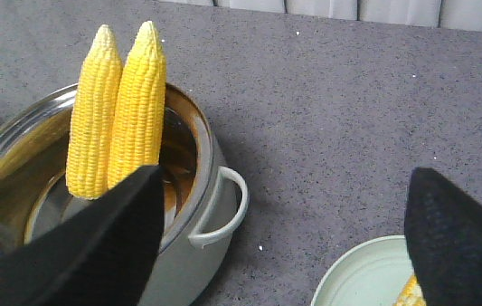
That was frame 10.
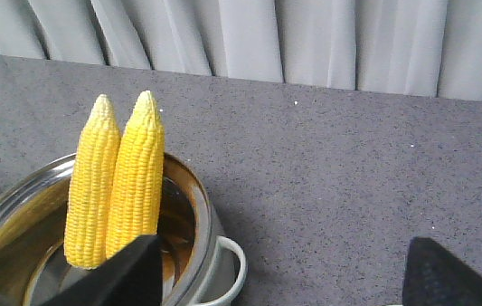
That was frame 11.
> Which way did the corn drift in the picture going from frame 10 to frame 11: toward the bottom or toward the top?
Toward the bottom
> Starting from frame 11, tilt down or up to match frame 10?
Down
